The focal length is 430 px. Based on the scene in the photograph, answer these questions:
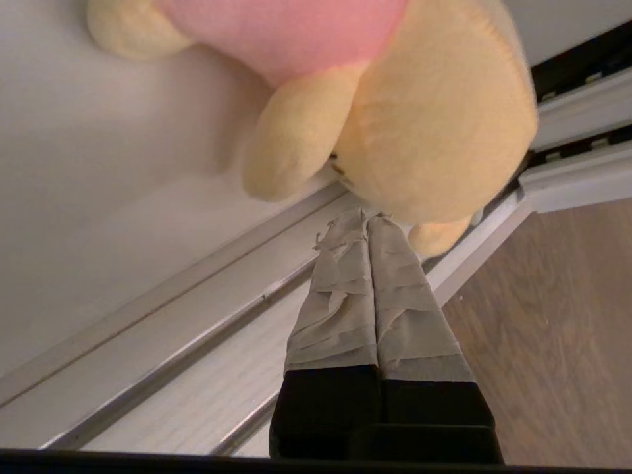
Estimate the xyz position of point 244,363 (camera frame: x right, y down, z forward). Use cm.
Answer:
(-2.9, 5.1, 17.1)

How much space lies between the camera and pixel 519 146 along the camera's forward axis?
17.3 cm

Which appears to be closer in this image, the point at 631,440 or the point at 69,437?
the point at 69,437

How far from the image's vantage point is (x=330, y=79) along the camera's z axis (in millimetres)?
137

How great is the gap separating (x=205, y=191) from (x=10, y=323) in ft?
0.253

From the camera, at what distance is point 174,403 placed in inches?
6.02

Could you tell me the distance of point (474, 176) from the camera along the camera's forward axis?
16.6 cm

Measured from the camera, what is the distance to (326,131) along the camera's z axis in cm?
14.1

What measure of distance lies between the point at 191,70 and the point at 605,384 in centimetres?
54.5

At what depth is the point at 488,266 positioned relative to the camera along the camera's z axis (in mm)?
388

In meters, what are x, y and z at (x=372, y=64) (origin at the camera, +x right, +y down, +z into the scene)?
(0.019, -0.058, 0.142)

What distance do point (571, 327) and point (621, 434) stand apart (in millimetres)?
149

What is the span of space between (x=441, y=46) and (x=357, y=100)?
0.115 feet

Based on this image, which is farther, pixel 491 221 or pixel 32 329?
pixel 491 221

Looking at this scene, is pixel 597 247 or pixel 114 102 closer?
pixel 114 102

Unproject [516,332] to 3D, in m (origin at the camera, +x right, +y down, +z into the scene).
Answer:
(0.189, 0.090, 0.398)

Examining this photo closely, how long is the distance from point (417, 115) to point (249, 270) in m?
0.089

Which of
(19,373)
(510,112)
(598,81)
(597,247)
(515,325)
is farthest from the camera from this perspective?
(597,247)

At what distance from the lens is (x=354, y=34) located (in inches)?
5.32

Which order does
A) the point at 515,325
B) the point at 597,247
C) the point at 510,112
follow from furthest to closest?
the point at 597,247
the point at 515,325
the point at 510,112

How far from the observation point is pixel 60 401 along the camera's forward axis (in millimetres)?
134

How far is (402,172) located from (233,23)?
7.5 centimetres

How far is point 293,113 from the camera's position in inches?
5.38
